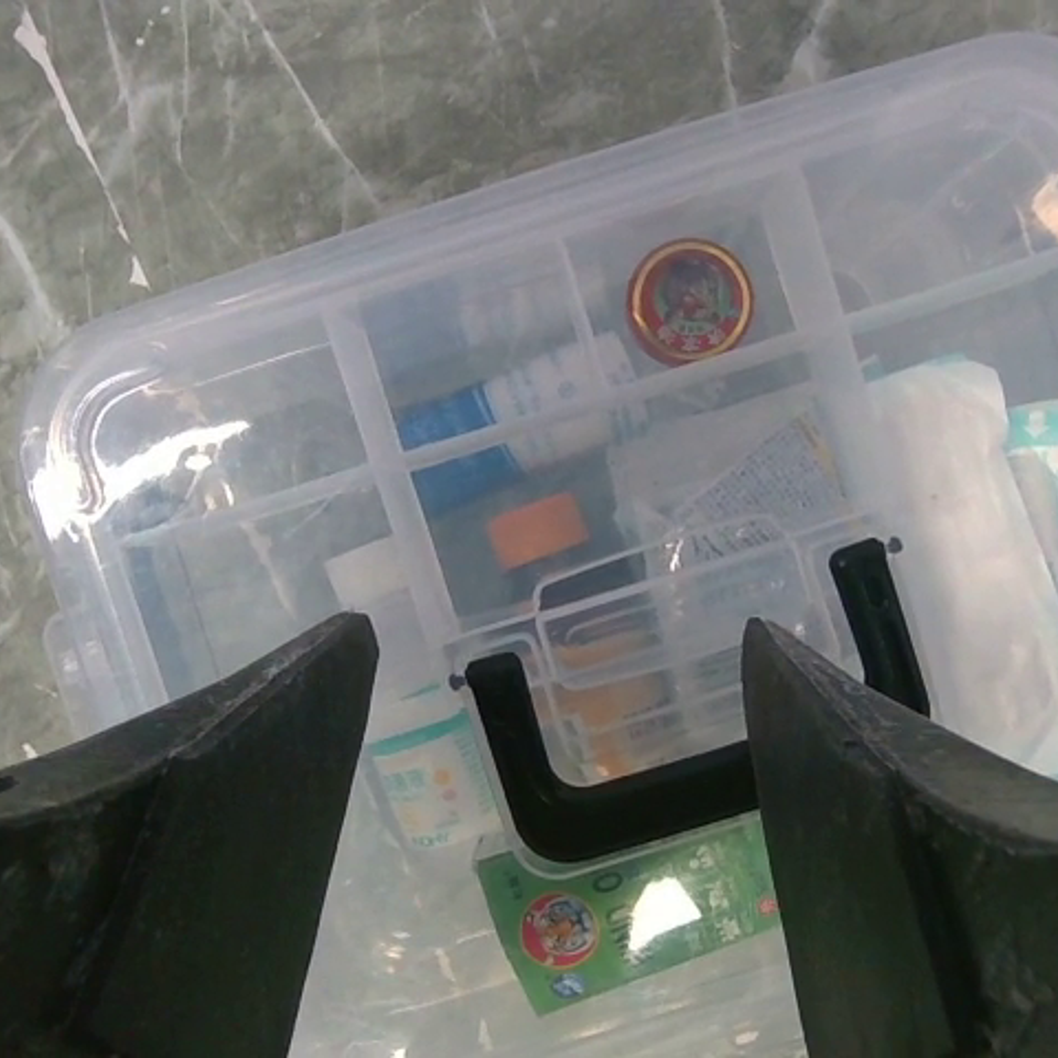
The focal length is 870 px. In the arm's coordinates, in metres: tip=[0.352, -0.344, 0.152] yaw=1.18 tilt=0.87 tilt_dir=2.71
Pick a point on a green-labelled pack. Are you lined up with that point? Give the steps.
Green-labelled pack: pixel (646, 904)
Spot straight below the gripper: (595, 636)
Offset right in the picture ≈ 0.010 m
Offset up in the picture ≈ -0.051 m
Picture right, in the arm's axes = (cos(yaw), sin(yaw)) = (cos(1.18), sin(1.18)) = (0.381, 0.925)
Picture up, in the arm's axes = (-sin(yaw), cos(yaw)) = (-0.925, 0.381)
Move = offset right × picture right + offset up × picture up = 0.010 × (0.381, 0.925) + (-0.051) × (-0.925, 0.381) = (0.051, -0.010) m
Goal = tip + move = (0.352, -0.344) + (0.051, -0.010) = (0.403, -0.354) m
Distance to move = √(0.051² + (-0.010)²) = 0.052 m
Lined up (within 0.02 m)? 0.052 ≥ 0.02, so no
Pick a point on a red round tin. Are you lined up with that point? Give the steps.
Red round tin: pixel (691, 303)
Spot straight below the gripper: (595, 636)
Offset right in the picture ≈ 0.019 m
Offset up in the picture ≈ 0.064 m
Picture right, in the arm's axes = (cos(yaw), sin(yaw)) = (cos(1.18), sin(1.18)) = (0.381, 0.925)
Picture up, in the arm's axes = (-sin(yaw), cos(yaw)) = (-0.925, 0.381)
Move = offset right × picture right + offset up × picture up = 0.019 × (0.381, 0.925) + 0.064 × (-0.925, 0.381) = (-0.052, 0.042) m
Goal = tip + move = (0.352, -0.344) + (-0.052, 0.042) = (0.300, -0.302) m
Distance to move = √((-0.052)² + 0.042²) = 0.067 m
Lined up (within 0.02 m)? 0.067 ≥ 0.02, so no
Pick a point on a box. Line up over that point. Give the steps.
Box: pixel (219, 439)
Spot straight below the gripper: (595, 636)
Offset right in the picture ≈ -0.068 m
Offset up in the picture ≈ 0.037 m
Picture right, in the arm's axes = (cos(yaw), sin(yaw)) = (cos(1.18), sin(1.18)) = (0.381, 0.925)
Picture up, in the arm's axes = (-sin(yaw), cos(yaw)) = (-0.925, 0.381)
Move = offset right × picture right + offset up × picture up = -0.068 × (0.381, 0.925) + 0.037 × (-0.925, 0.381) = (-0.060, -0.049) m
Goal = tip + move = (0.352, -0.344) + (-0.060, -0.049) = (0.292, -0.393) m
Distance to move = √((-0.060)² + (-0.049)²) = 0.077 m
Lined up before the move (within 0.02 m)? 0.077 ≥ 0.02, so no
